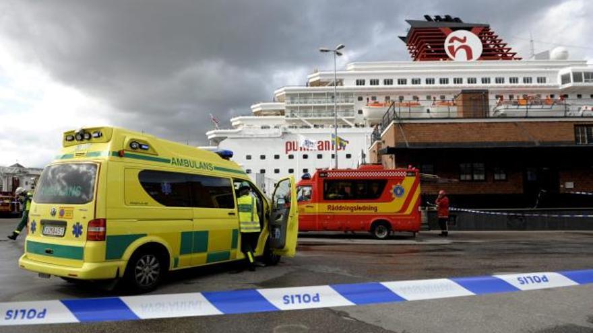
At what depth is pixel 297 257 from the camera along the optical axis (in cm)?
934

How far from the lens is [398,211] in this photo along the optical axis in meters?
14.2

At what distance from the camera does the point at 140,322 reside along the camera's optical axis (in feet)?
14.9

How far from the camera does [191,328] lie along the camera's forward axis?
4355mm

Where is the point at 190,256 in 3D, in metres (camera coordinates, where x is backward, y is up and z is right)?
(-6.42, -1.40, -1.65)

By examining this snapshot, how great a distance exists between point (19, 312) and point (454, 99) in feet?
78.4

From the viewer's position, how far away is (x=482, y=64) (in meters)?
53.6

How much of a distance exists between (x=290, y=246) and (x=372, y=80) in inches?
1934

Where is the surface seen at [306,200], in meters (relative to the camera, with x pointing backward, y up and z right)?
(-14.63, -1.22, 0.37)

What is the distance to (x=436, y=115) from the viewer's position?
71.1 ft

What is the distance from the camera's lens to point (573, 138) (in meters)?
21.0

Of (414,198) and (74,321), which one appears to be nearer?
(74,321)

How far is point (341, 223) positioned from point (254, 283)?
8.27 meters

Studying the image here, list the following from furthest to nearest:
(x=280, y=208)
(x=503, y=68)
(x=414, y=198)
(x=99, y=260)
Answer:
(x=503, y=68) > (x=414, y=198) > (x=280, y=208) > (x=99, y=260)

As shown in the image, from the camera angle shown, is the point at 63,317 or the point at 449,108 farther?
the point at 449,108

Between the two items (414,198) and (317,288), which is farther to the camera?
(414,198)

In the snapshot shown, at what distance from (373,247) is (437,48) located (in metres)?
51.8

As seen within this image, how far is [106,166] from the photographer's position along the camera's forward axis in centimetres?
547

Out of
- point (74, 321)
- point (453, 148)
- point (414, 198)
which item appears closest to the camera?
point (74, 321)

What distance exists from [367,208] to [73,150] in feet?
33.6

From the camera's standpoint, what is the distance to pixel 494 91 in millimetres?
49844

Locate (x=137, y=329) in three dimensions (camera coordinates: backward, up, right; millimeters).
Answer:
(-4297, -1703, -1658)

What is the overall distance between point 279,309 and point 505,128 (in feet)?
66.3
